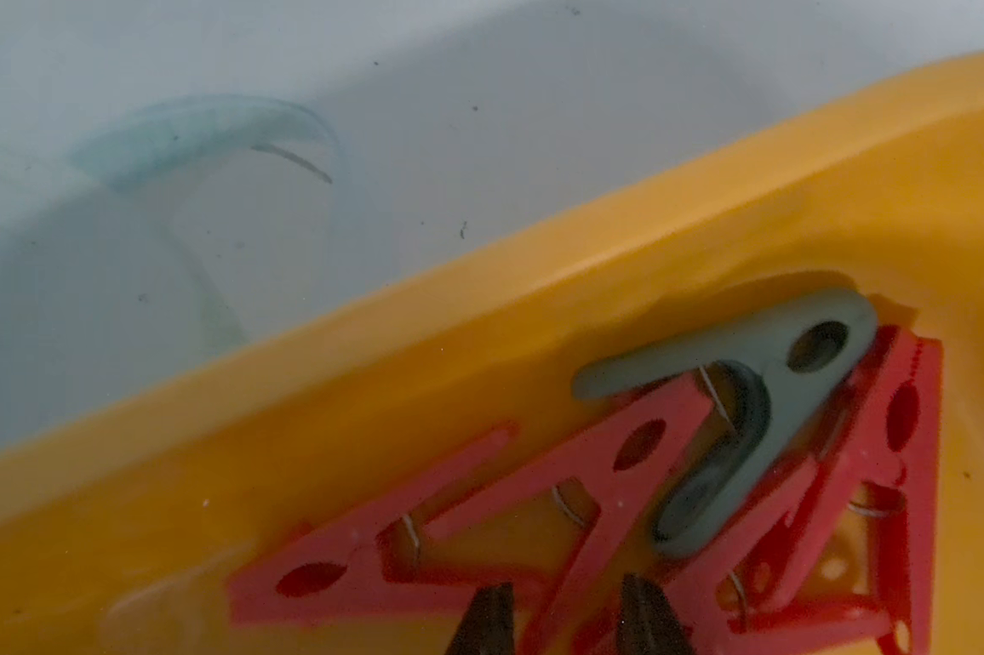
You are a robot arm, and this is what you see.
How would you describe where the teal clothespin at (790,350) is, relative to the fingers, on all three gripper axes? 4.0 centimeters right, 2.8 centimeters up, 2.3 centimeters forward
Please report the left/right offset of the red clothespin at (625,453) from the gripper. 1.1 centimeters right
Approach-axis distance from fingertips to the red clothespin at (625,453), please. 1.6 centimeters
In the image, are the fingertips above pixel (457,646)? yes
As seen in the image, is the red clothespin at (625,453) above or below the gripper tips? above
